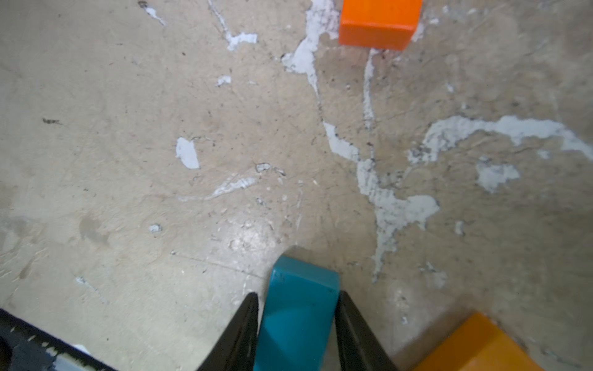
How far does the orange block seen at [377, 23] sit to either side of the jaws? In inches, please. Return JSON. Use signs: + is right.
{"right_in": 1.2}
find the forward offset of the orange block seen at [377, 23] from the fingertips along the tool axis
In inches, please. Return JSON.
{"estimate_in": 1.3}
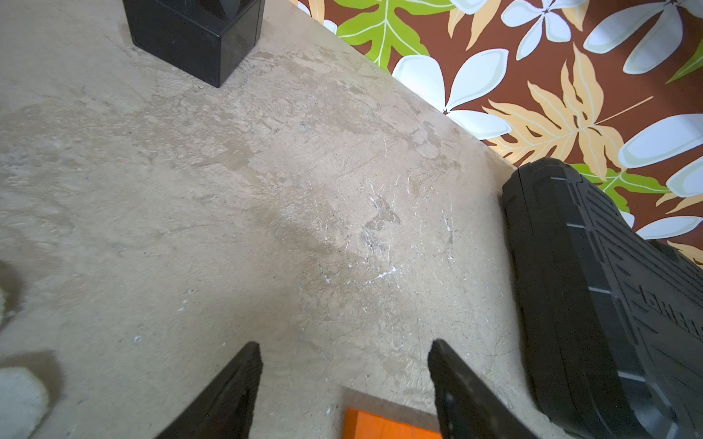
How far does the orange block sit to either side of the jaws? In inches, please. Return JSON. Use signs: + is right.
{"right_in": 0.3}
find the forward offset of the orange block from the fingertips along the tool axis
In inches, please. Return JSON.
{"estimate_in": 0.4}
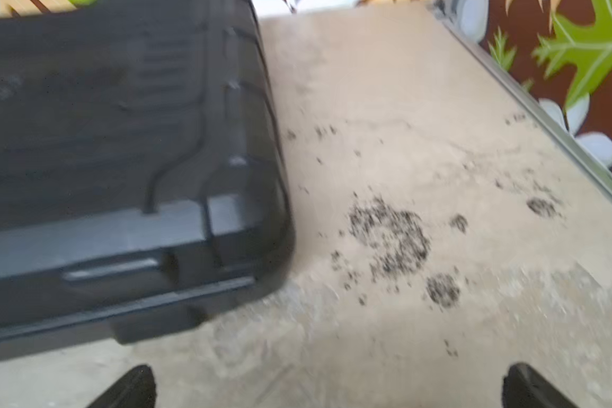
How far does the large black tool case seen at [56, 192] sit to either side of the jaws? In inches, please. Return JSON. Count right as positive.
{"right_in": -4.5}
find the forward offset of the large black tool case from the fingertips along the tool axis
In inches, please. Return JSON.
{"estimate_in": 2.7}
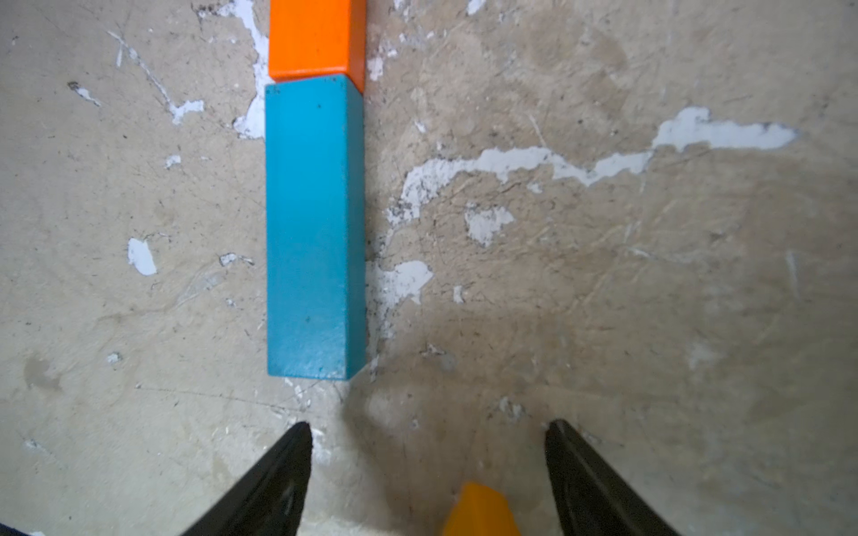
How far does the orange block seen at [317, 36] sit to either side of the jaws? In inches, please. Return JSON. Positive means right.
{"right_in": -1.4}
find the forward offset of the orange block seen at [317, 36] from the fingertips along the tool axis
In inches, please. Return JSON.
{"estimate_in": 2.2}
